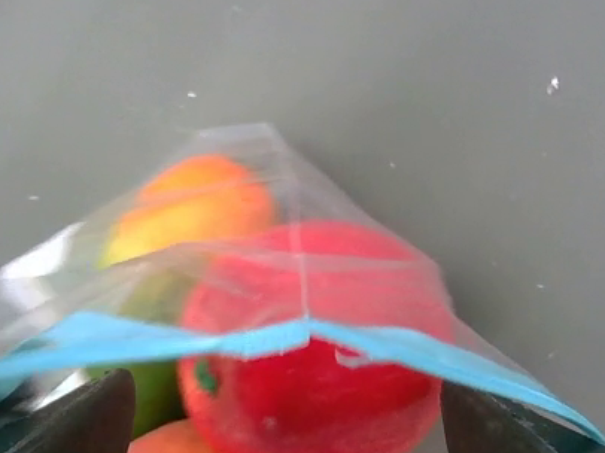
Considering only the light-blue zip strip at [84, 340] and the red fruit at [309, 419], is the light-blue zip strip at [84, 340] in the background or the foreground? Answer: The foreground
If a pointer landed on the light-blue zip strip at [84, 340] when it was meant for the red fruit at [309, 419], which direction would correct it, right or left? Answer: Right
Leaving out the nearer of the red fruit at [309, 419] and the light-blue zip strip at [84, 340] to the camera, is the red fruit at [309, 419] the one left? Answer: Yes
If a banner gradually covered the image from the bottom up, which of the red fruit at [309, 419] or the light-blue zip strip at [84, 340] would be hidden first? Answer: The red fruit
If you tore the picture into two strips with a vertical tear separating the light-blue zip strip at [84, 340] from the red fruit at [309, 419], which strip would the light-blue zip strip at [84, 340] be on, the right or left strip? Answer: Left
